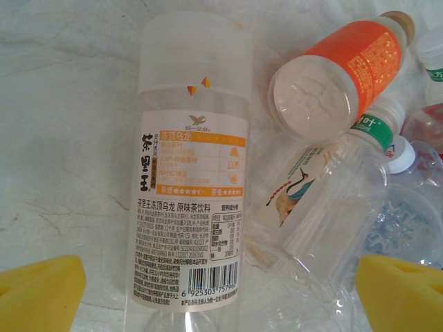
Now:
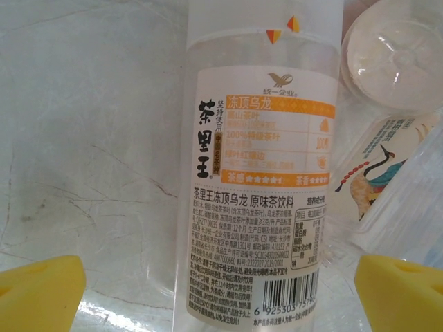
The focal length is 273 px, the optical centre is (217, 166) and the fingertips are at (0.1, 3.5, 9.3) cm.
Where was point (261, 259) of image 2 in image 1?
[186, 252]
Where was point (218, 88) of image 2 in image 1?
[155, 125]
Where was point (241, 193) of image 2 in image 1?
[170, 201]
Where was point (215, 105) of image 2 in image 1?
[152, 137]
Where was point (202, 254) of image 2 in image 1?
[143, 250]
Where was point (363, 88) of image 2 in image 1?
[287, 124]
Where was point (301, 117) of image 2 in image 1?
[214, 146]
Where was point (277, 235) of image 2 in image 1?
[198, 233]
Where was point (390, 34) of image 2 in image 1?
[300, 84]
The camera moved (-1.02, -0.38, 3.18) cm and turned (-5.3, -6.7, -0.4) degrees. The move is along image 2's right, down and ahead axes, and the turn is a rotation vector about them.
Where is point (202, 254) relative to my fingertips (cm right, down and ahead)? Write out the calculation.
Match in image 1: (143, 250)
Lens distortion: small
Corrected for the turn = (143, 250) rotated by (5.3, 6.7, 0.4) degrees = (177, 221)
Parallax in y = 221 - 254 = -33 px
Pixels from centre = 221 - 166 = 55 px
Depth = (focal length * move down - pixels from centre * move ahead) / parallax = (273 * (-0.38) - 55 * 3.18) / (-33) = (-103.74 - 174.9) / (-33) = -278.64 / (-33) = 8.4 cm
Right of the camera = (x - centre x) * depth / focal length = (202 - 217) * 8.4 / 273 = -0.5 cm
Down from the camera = (y - centre y) * depth / focal length = (254 - 166) * 8.4 / 273 = 2.7 cm
Offset = (right, down, depth) - fingertips = (-0.5, 2.7, 8.4) - (0.1, 3.5, 9.3) = (-0.6, -0.8, -0.9) cm
Is that point where the fingertips would close? maybe
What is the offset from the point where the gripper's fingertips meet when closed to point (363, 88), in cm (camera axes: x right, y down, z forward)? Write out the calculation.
Match in image 1: (287, 124)
Lens distortion: small
Corrected for the turn = (287, 124) rotated by (5.3, 6.7, 0.4) degrees = (324, 96)
Parallax in x = 324 - 363 = -39 px
Pixels from centre = 324 - 217 = 107 px
Depth = (focal length * move right - pixels from centre * move ahead) / parallax = (273 * (-1.02) - 107 * 3.18) / (-39) = (-278.46 - 340.26) / (-39) = -618.72 / (-39) = 15.9 cm
Right of the camera ≈ 8.7 cm
Down from the camera ≈ -4.6 cm
Offset = (right, down, depth) - fingertips = (8.7, -4.6, 15.9) - (0.1, 3.5, 9.3) = (8.6, -8.1, 6.6) cm
Is that point where the fingertips would close? no
